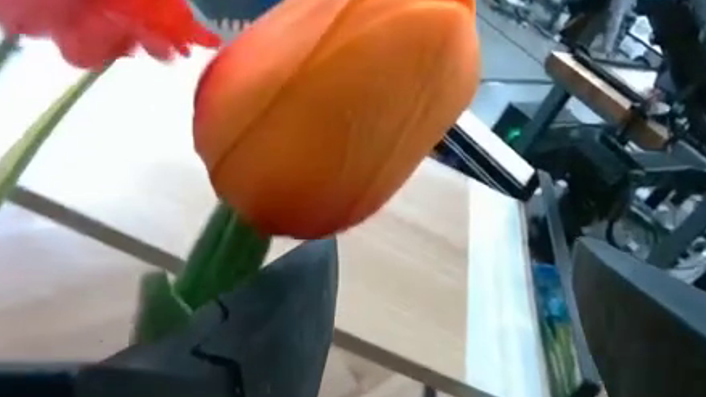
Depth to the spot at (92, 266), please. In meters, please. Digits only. 0.399
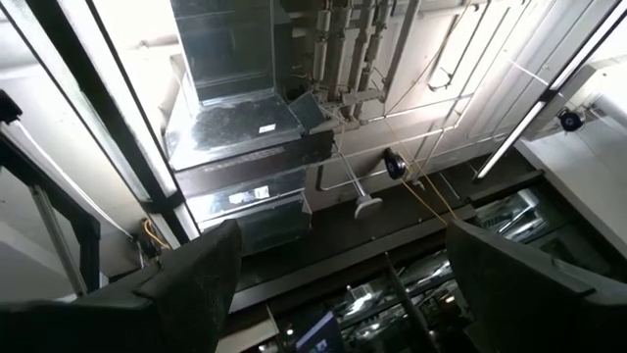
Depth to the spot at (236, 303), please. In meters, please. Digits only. 3.255
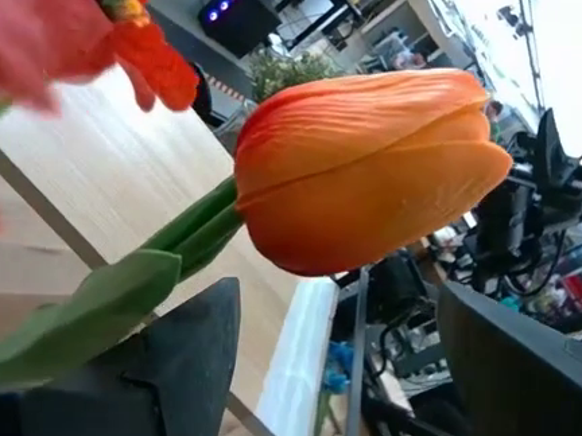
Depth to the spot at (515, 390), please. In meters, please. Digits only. 0.075
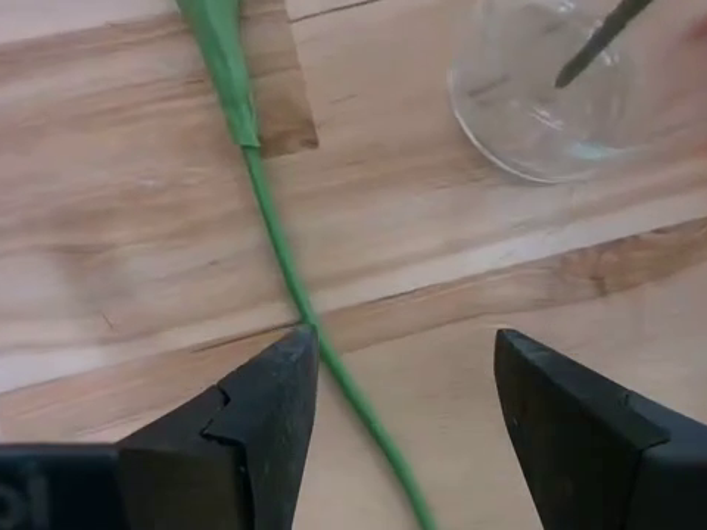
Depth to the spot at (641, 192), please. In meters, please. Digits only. 0.137
